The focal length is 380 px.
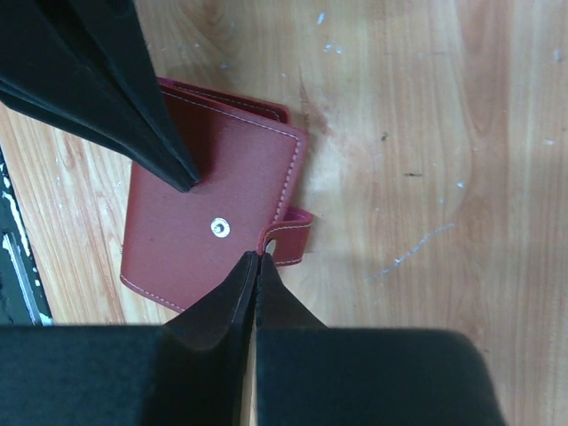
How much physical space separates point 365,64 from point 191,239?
0.10 m

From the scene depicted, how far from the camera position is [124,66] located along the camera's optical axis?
4.26 inches

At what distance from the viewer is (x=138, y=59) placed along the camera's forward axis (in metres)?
0.11

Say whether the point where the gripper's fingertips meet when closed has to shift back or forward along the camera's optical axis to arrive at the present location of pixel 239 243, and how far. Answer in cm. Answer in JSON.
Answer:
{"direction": "forward", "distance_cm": 1.9}

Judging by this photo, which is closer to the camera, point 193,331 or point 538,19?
point 193,331

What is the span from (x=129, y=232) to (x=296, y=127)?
9.8 cm

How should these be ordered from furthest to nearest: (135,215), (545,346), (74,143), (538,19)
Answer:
(74,143)
(135,215)
(545,346)
(538,19)

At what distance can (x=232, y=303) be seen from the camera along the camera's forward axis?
93 millimetres

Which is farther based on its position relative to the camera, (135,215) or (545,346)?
(135,215)

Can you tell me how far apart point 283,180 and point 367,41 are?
0.06 meters

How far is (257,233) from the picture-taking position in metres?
0.16

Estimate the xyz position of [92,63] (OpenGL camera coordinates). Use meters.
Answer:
(-0.053, 0.041, -0.103)

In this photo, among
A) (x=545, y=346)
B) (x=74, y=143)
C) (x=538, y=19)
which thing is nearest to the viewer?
(x=538, y=19)

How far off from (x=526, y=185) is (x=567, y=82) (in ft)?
0.12

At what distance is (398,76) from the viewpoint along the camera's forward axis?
5.60 inches

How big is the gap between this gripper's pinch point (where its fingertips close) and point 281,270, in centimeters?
3.7

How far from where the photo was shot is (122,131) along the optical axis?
119 mm

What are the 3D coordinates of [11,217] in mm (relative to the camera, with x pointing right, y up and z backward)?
(-181, -3, -247)

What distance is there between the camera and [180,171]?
0.485 feet

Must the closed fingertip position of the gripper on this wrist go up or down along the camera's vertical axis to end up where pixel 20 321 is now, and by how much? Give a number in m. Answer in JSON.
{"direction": "down", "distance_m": 0.063}

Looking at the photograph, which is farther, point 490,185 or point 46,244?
point 46,244

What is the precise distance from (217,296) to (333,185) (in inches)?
3.25

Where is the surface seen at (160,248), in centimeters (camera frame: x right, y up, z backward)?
(-6.0, -1.7, -18.3)

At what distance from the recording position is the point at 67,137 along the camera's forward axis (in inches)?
8.22

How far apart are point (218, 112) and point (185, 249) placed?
6.6cm

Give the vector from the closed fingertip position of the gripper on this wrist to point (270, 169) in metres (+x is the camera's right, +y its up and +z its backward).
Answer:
(0.005, 0.036, -0.006)

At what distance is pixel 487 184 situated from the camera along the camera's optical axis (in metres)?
0.14
